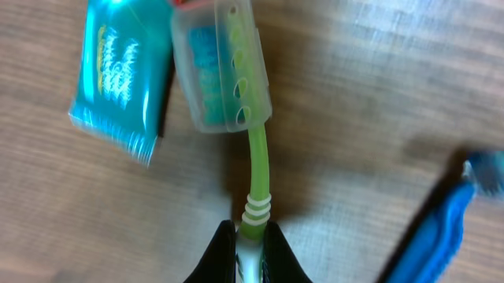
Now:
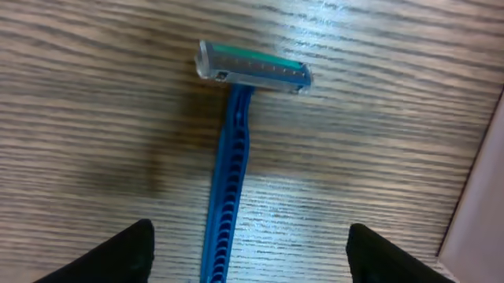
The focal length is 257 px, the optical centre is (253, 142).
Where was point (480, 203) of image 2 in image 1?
out of view
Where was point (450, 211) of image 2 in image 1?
out of view
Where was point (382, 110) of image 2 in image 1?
out of view
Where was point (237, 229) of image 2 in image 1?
out of view
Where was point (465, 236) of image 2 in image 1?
out of view
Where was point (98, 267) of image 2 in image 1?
on the gripper
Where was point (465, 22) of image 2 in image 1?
out of view
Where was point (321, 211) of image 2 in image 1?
out of view
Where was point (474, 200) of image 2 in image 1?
out of view
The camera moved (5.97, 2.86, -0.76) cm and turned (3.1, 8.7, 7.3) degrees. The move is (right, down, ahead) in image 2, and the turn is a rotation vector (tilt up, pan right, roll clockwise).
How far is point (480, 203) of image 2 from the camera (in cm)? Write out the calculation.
Match in image 1: out of view, so can't triangulate
Estimated depth: about 10.9 cm
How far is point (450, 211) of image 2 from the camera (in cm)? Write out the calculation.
Match in image 1: out of view, so can't triangulate
Estimated depth: about 11.9 cm
